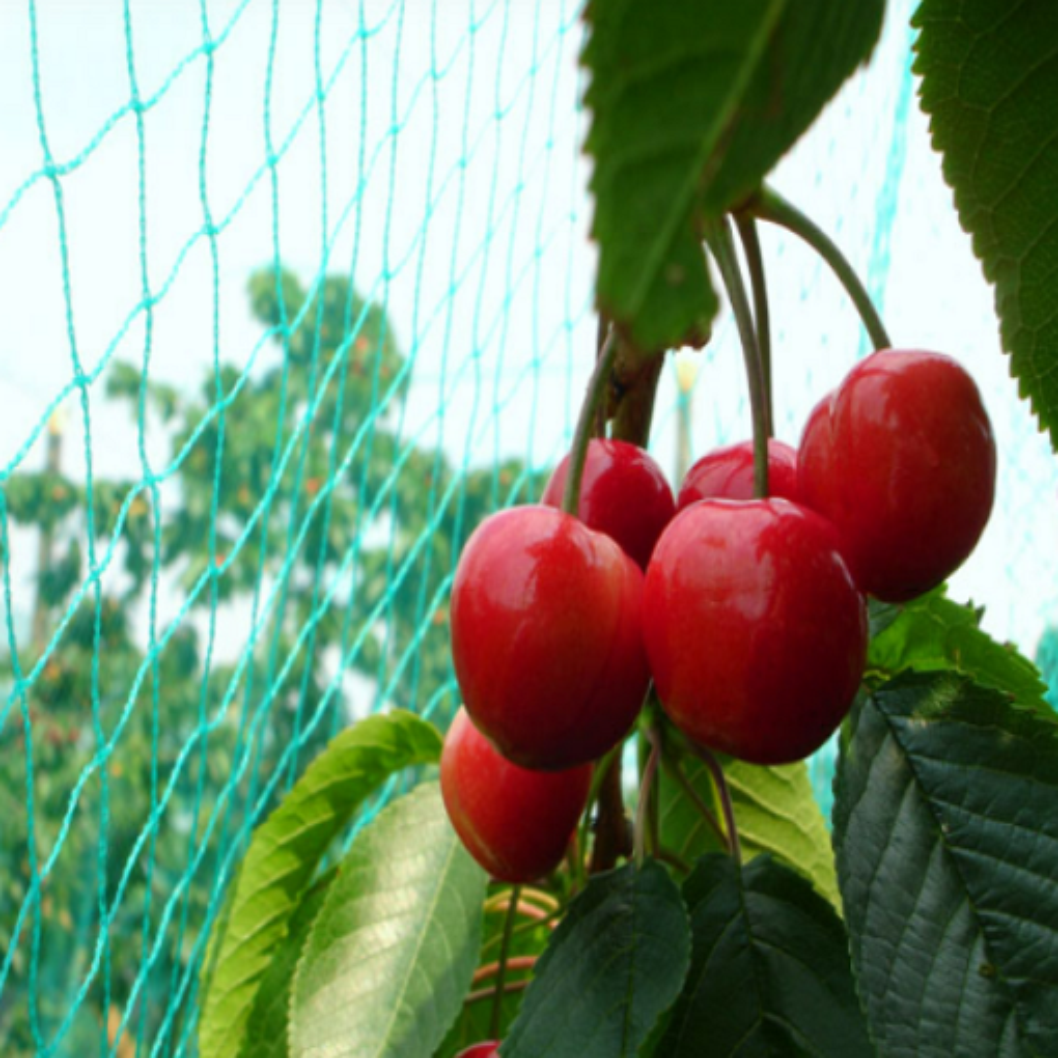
the cherry stem located at (747, 341) camera range: 21.1 centimeters.
the cherry cluster located at (700, 598) camera range: 19.4 centimeters.
the red cherry located at (754, 627) camera range: 19.3 centimeters.
object width the red cherry located at (754, 627): 2.1 centimeters.
the cherry cluster located at (700, 598) span: 6.2 centimeters.
d(the cherry cluster located at (700, 598), the red cherry located at (754, 627)): 0.6 centimeters.
